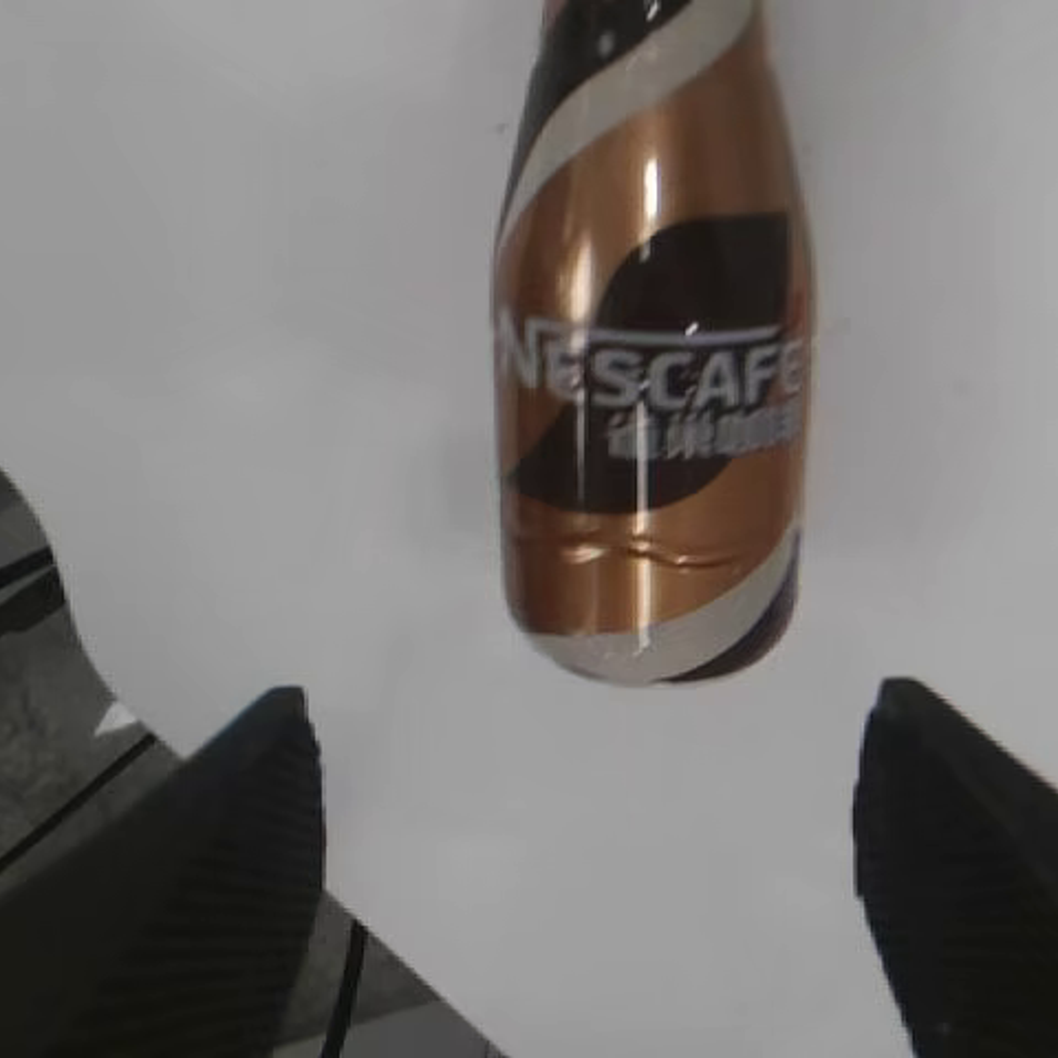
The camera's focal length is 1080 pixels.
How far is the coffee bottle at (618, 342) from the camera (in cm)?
18.3
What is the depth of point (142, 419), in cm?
23.4
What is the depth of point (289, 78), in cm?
20.8
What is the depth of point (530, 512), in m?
0.188
